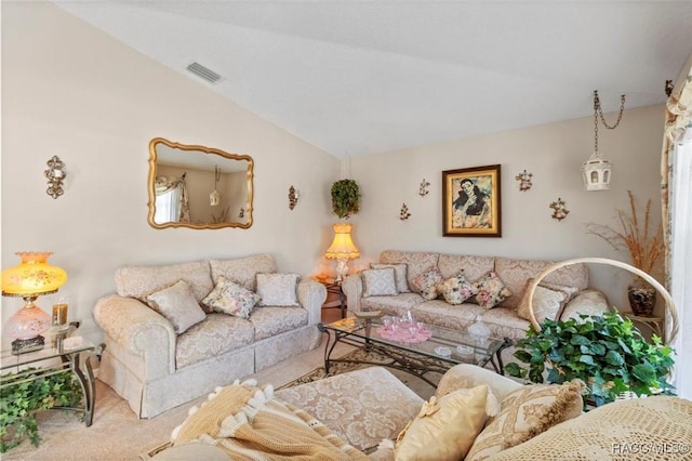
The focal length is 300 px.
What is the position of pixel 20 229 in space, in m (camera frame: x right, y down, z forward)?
(-2.41, 0.00, 2.24)

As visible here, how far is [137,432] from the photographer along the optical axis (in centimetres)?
189

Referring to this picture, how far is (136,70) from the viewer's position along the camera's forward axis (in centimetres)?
278

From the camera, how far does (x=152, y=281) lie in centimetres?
262

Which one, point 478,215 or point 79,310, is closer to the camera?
point 79,310

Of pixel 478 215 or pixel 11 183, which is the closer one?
pixel 11 183

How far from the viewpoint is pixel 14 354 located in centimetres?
185

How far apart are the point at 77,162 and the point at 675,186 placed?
14.3 ft

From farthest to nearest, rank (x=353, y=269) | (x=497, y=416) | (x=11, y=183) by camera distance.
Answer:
(x=353, y=269)
(x=11, y=183)
(x=497, y=416)

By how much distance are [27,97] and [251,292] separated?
7.46ft

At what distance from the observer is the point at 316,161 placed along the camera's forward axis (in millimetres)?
4422

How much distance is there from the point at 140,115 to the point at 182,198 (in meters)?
0.83

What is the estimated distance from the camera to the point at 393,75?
267cm

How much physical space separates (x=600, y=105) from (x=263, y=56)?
3.11 metres

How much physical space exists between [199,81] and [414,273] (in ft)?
10.5

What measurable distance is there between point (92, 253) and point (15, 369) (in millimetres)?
941

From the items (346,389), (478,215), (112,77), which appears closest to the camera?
(346,389)

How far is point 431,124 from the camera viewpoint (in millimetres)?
3525

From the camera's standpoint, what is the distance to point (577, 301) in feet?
8.34

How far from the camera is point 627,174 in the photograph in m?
2.82

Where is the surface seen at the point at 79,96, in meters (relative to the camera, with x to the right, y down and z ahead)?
(-2.19, -1.10, 2.49)

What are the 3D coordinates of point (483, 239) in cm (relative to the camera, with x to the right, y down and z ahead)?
(165, 11, 362)

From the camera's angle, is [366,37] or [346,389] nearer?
[346,389]
